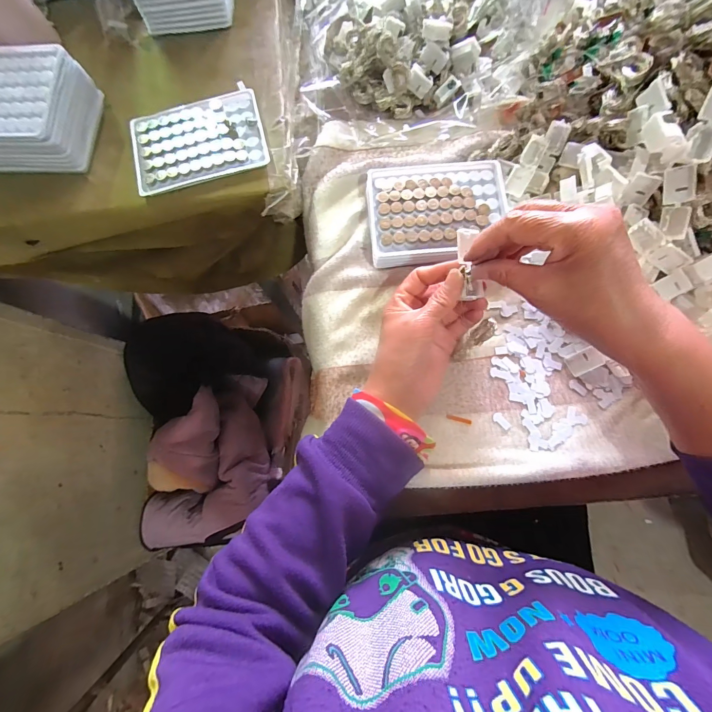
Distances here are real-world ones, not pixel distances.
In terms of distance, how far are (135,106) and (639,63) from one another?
46.8cm

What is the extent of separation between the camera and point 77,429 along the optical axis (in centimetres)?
59.9

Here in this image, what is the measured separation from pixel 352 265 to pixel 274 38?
273 millimetres

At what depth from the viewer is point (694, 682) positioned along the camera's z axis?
175 mm

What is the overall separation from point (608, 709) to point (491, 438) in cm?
18.0

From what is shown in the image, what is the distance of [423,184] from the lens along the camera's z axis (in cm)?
33.7

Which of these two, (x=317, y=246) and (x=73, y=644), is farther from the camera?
(x=73, y=644)

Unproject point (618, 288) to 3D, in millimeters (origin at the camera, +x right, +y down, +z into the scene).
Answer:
(158, -40, 211)

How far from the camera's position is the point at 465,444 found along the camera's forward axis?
31.1cm

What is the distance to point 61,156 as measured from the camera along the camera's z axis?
1.066 ft

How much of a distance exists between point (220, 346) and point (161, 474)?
271 millimetres

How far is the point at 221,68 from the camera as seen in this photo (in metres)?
0.378

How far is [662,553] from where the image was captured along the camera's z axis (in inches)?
35.30

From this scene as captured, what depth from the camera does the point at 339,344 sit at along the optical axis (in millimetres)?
336

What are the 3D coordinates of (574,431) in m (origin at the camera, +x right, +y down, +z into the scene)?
(0.193, 0.066, 0.310)

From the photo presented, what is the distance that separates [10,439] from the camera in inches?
19.25

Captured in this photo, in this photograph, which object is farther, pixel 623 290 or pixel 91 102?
pixel 91 102

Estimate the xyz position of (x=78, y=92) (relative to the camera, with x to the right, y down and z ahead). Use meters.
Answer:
(-0.265, -0.251, 0.335)

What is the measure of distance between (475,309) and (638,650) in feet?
0.759

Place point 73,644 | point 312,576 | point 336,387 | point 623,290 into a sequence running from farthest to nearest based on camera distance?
point 73,644
point 336,387
point 312,576
point 623,290

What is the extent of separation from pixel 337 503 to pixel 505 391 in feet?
0.592

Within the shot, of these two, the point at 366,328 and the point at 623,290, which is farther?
the point at 366,328

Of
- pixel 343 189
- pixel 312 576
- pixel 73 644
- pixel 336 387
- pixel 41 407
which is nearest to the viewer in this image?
pixel 312 576
